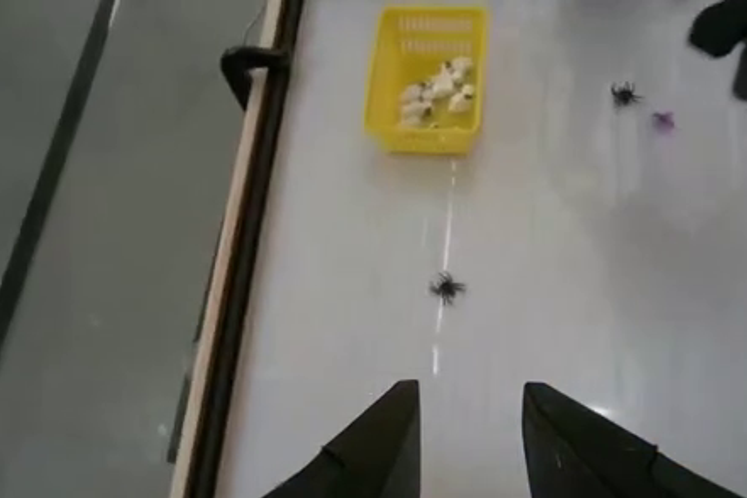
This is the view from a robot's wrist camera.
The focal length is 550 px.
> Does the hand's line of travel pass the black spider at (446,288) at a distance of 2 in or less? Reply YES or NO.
NO
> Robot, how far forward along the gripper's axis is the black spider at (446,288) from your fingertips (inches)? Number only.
15.9
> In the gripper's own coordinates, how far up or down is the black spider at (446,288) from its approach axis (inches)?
down: 4.1
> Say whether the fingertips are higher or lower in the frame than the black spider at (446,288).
lower
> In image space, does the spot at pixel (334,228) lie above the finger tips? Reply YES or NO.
YES
